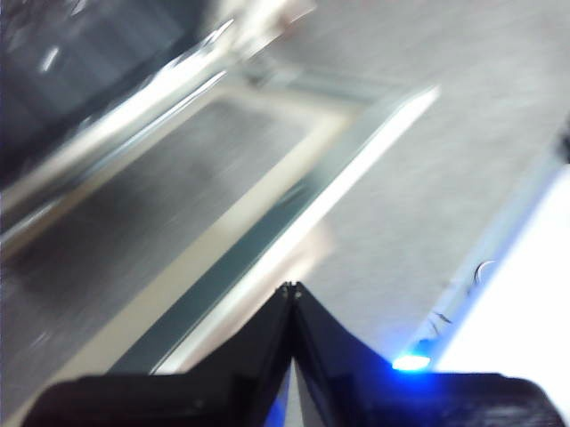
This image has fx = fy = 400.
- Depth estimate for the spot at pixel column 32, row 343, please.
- 27.0 centimetres from the camera.
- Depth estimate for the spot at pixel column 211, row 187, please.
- 33.7 centimetres from the camera.
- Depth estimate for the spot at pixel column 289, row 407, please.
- 30.4 centimetres from the camera.
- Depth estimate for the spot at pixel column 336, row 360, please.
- 8.3 centimetres from the camera.
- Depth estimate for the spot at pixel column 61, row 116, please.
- 30.2 centimetres from the camera.
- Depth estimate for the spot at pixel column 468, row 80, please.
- 46.5 centimetres from the camera.
